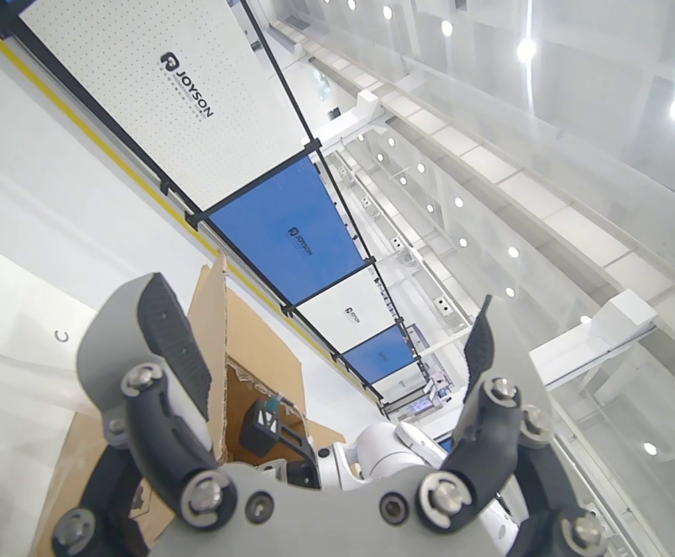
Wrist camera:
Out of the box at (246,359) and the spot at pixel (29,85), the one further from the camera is the spot at pixel (29,85).
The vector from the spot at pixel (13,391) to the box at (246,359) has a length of 0.26 meters.
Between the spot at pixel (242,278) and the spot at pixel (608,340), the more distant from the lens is the spot at pixel (608,340).
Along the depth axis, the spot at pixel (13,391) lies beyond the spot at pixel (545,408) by 0.22 meters.
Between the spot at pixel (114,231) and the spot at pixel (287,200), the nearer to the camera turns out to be the spot at pixel (114,231).
